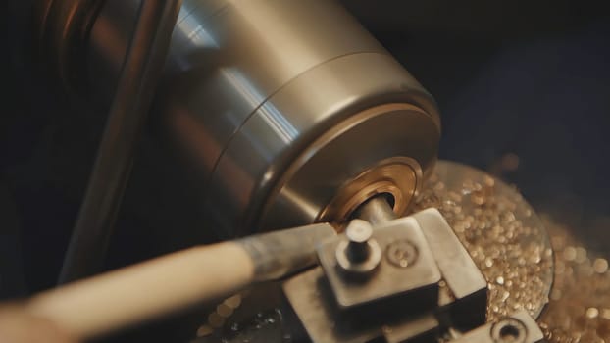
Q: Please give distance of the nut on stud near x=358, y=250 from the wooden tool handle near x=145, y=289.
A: 0.092 m
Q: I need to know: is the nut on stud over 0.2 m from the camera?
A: Yes
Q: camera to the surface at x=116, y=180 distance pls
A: Estimated at 0.468 m.
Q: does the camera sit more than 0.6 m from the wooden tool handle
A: No
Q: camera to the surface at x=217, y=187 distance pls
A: It's roughly 0.453 m from the lens.
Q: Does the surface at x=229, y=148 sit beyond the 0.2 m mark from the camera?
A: Yes
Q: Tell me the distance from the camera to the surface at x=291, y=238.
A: 0.407 m.
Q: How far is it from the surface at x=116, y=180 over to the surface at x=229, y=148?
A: It's about 0.060 m.
